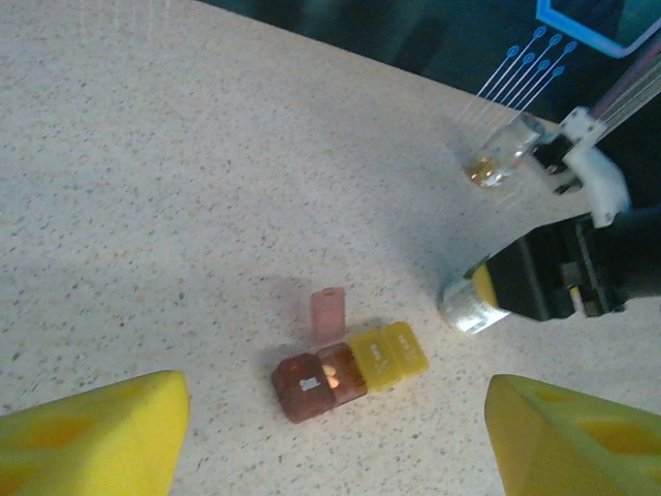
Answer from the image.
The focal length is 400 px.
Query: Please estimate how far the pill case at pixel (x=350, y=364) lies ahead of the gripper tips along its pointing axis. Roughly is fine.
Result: 145 mm along the approach axis.
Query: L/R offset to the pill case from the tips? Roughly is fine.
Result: Around 10 mm to the right.
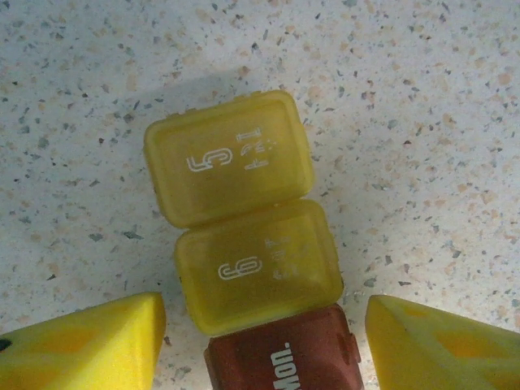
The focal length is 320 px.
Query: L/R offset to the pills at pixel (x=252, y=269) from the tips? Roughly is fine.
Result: Around 3 mm to the left.
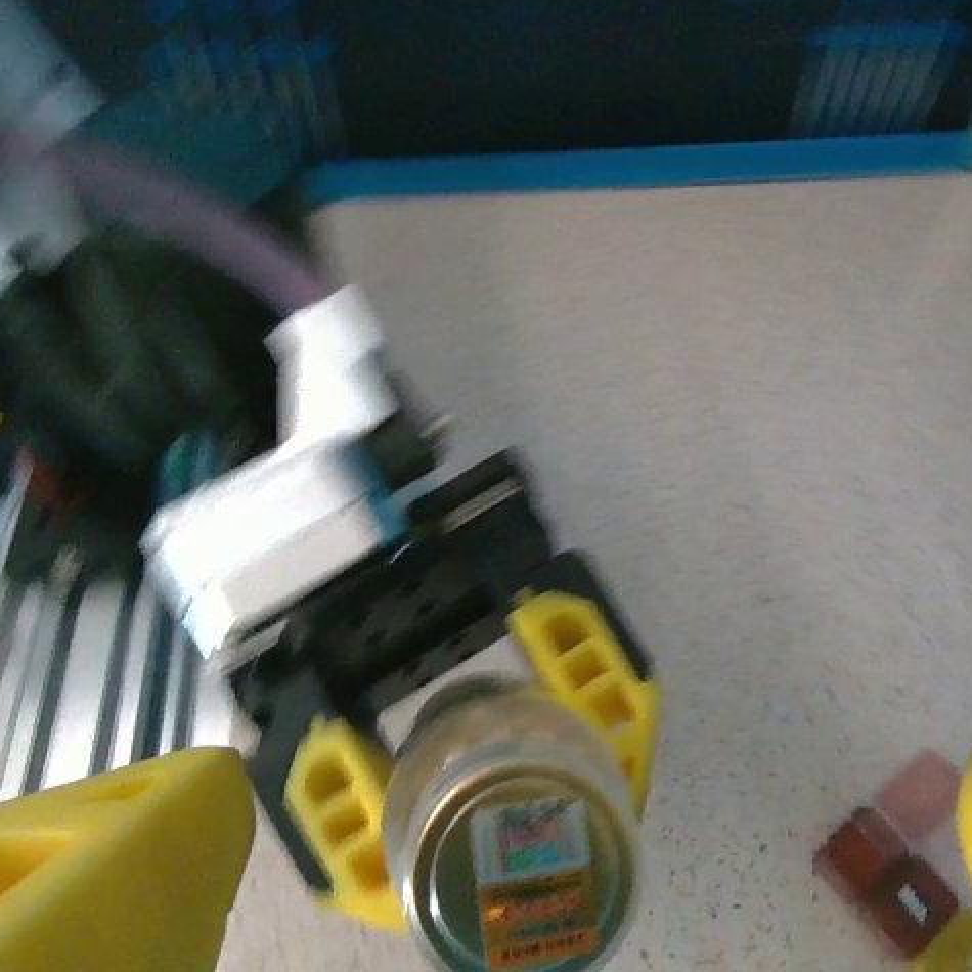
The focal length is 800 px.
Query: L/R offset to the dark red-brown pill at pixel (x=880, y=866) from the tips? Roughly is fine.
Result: Around 130 mm to the right.
